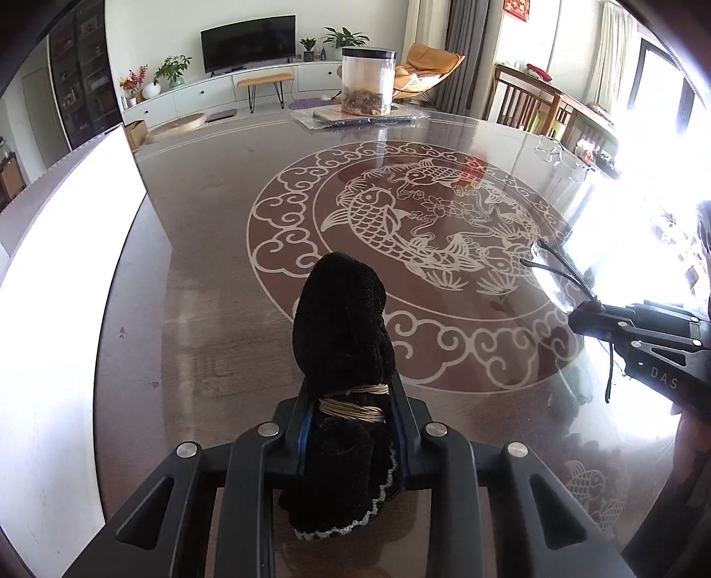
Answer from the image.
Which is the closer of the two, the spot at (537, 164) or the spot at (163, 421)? The spot at (163, 421), it seems.
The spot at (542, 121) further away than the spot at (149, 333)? yes
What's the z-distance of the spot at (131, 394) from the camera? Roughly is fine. Estimated at 127 millimetres.
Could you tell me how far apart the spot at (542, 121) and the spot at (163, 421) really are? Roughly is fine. 2452 millimetres or so.
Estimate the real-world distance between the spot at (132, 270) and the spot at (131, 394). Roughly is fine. About 113 millimetres apart.
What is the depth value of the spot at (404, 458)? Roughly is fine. I'd say 70 millimetres.
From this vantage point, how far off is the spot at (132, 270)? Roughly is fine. I'd say 181 millimetres.
